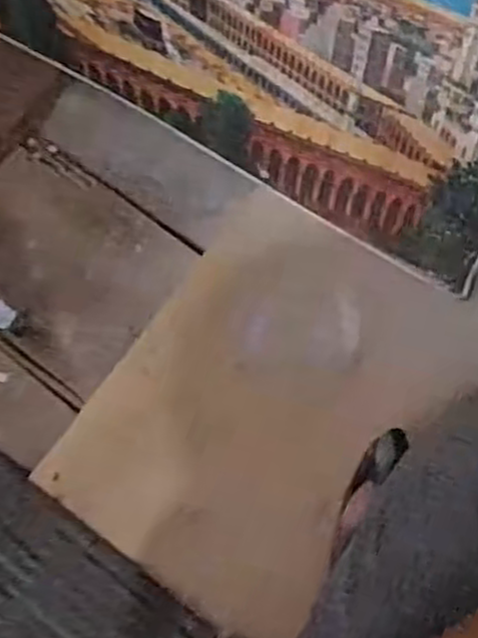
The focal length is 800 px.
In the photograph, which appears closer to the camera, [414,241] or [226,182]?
[414,241]

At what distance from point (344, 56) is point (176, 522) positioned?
0.445 m

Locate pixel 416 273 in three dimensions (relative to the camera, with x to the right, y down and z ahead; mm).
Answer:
(168, -43, 736)

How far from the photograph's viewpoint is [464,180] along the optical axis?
662 millimetres

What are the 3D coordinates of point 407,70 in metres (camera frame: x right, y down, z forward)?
(0.136, -0.201, 0.622)

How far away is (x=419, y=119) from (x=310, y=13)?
0.126 m

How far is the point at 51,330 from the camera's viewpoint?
88.7 centimetres

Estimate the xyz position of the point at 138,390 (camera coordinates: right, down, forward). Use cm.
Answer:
(-9.2, 6.6, 78.9)

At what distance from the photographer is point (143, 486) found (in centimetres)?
77.7

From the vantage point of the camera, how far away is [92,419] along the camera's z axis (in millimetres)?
789

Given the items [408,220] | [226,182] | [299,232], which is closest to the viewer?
[408,220]

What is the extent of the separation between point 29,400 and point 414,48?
0.559 meters

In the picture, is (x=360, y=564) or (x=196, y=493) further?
(x=196, y=493)

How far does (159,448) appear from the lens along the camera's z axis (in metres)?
0.782

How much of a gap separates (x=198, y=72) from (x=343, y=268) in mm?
235

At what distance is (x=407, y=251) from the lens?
74.2 centimetres

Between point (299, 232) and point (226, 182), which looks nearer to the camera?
point (299, 232)

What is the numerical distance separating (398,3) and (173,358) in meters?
0.393

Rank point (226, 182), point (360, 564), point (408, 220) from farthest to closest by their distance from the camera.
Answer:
point (226, 182) → point (408, 220) → point (360, 564)

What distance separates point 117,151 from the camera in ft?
3.030

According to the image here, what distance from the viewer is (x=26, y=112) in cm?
106.5

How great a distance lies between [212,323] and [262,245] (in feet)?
0.301

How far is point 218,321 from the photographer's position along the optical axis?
0.782 m
